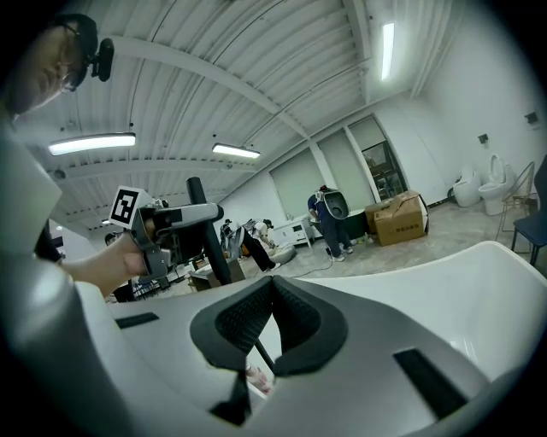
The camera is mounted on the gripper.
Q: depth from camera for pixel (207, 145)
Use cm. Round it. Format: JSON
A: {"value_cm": 215}
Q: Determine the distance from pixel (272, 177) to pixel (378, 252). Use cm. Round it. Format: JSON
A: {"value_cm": 338}
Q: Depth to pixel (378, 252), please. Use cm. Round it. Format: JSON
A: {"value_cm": 162}
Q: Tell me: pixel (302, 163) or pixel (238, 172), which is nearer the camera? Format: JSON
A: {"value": "pixel (302, 163)"}
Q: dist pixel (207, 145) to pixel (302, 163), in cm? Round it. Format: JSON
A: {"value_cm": 239}
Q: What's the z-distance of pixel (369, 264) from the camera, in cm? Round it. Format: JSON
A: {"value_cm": 148}
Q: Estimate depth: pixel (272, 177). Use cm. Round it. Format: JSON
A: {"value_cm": 397}
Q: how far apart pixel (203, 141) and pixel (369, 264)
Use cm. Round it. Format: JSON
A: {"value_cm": 332}
